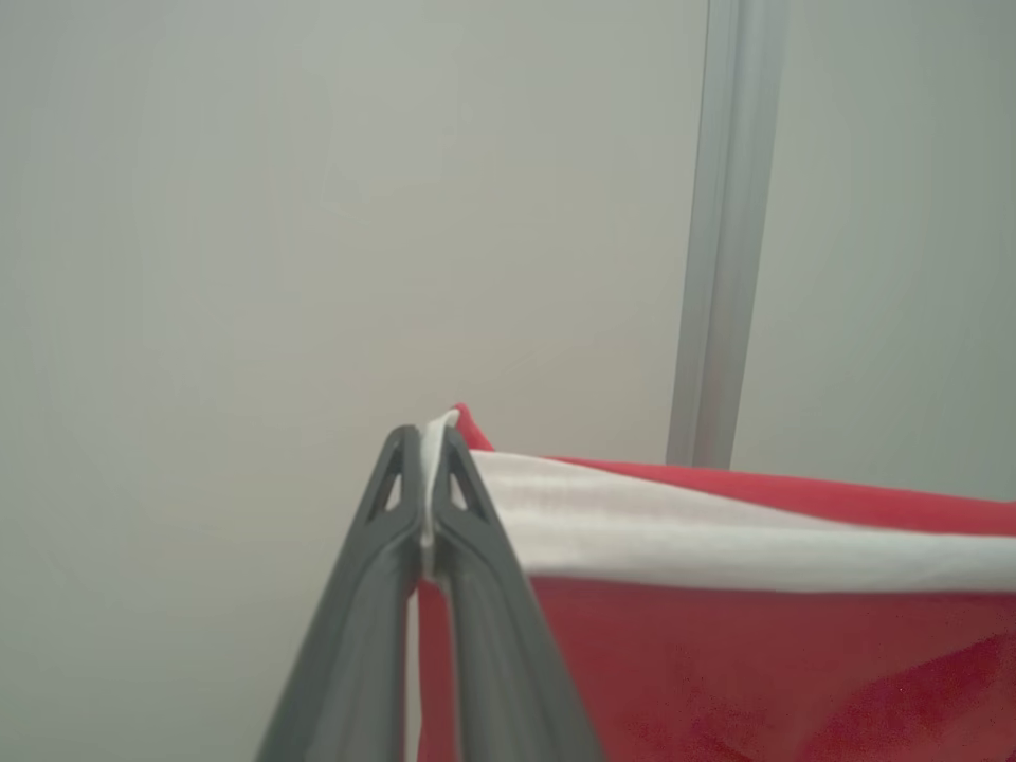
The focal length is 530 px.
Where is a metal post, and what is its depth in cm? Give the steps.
Pixel: (729, 211)
Edge pixels: (690, 228), (762, 235)
Span in pixels = √((762 - 690)² + (235 - 228)²) = 72 px
Actual span ≈ 4.8 cm
Distance = focal length × actual span / span in pixels = 530 × 4.8 / 72 = 35.3 cm
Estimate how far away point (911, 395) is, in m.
0.401
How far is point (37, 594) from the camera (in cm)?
31.4
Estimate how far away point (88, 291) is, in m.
0.288
